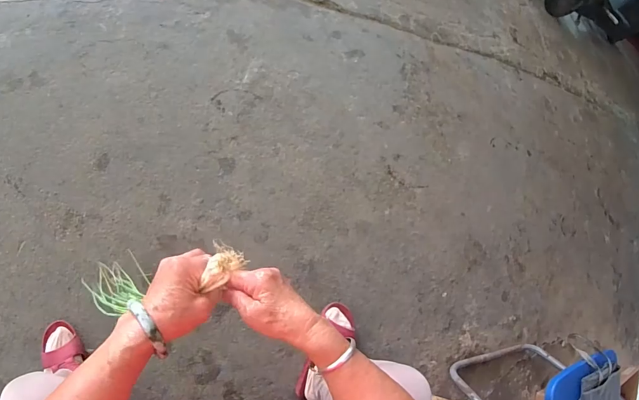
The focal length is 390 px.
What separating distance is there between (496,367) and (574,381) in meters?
0.417

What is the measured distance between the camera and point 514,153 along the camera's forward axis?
4.446 feet

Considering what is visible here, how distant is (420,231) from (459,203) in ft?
0.643

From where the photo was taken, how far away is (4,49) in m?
0.728

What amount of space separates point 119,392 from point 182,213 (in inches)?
22.22

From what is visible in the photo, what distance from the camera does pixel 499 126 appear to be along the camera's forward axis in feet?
4.467

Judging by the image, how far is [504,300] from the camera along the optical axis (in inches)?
45.91

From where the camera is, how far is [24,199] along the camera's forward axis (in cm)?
69.4

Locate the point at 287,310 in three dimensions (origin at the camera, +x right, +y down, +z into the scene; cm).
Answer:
(-3.3, 11.9, 40.9)

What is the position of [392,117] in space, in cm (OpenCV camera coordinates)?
(22.3, -24.8, 115.9)

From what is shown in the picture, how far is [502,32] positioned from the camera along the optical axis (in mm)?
1628

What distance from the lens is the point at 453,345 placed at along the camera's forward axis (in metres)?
1.057

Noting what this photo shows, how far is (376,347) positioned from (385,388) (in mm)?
573

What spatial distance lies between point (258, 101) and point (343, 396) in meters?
0.785

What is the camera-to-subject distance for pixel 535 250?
129.0 centimetres

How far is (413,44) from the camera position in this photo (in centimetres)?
130.2

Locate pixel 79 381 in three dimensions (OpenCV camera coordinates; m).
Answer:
(-0.229, 0.176, 0.297)

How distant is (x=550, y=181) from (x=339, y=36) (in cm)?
103.8
